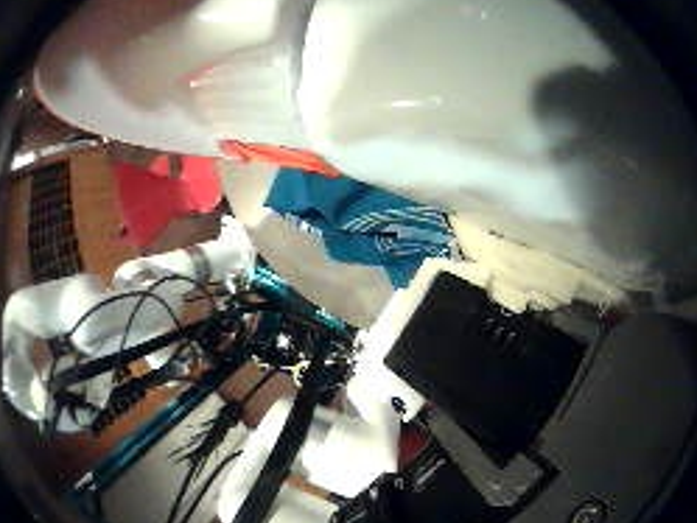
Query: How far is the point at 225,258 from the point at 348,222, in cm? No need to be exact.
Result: ~37cm
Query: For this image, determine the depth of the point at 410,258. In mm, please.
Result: The point at 410,258 sits about 300mm away.
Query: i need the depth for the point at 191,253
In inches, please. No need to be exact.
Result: Depth: 16in.
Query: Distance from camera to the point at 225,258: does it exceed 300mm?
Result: yes
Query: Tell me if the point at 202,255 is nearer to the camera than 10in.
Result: no
